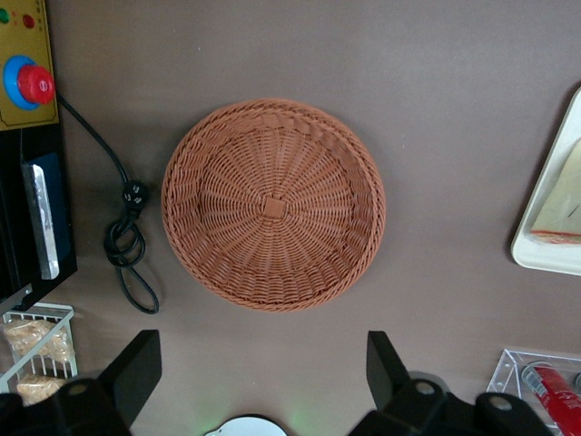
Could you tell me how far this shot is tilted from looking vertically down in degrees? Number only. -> 21
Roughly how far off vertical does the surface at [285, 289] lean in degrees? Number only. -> 39
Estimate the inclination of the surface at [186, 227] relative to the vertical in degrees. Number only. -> 33
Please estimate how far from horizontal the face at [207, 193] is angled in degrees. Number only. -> 1
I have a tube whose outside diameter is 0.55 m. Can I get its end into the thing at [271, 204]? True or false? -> False
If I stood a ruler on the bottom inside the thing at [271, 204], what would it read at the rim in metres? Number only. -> 0.04
